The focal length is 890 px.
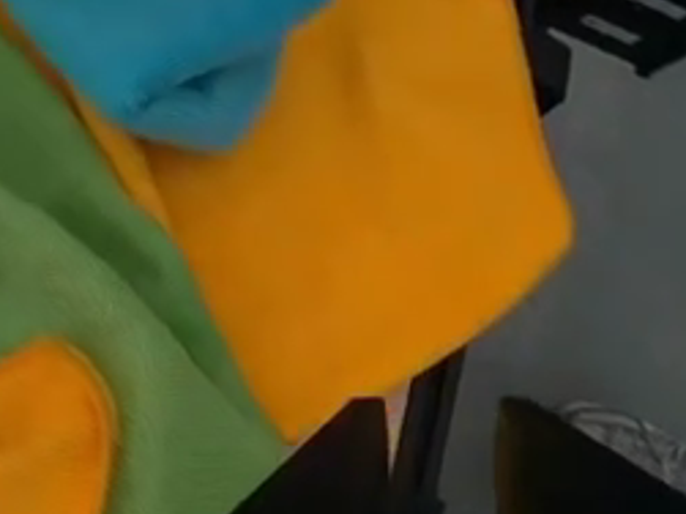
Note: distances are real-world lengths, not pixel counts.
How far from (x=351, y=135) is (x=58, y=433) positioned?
173 millimetres

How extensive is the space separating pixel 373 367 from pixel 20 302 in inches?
5.30

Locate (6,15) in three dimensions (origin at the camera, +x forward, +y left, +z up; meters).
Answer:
(0.336, 0.125, 0.090)

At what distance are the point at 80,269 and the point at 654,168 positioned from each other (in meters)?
1.363

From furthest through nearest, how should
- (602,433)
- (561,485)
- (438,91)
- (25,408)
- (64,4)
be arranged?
(602,433) > (438,91) > (64,4) > (25,408) > (561,485)

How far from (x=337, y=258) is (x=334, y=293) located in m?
0.015

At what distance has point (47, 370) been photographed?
0.903 feet

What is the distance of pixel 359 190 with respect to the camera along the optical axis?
36.8 centimetres

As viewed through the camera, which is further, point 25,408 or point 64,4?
point 64,4

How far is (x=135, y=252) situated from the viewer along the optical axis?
31.2 centimetres

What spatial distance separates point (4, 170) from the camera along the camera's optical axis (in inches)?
12.22

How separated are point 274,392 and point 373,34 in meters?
0.160

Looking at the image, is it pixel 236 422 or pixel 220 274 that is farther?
pixel 220 274

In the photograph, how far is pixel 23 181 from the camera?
0.311m

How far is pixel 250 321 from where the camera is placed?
0.342m

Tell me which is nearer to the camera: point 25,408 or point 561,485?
point 561,485

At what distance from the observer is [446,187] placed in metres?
0.379

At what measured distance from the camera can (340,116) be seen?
1.222ft

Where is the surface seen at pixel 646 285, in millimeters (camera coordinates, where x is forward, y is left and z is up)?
(1431, -496, -48)

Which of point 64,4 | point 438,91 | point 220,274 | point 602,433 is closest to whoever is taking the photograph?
point 64,4

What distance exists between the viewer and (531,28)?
1.353 ft

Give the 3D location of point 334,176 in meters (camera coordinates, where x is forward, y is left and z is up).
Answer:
(0.366, 0.003, 0.033)

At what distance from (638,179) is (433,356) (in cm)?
122.3
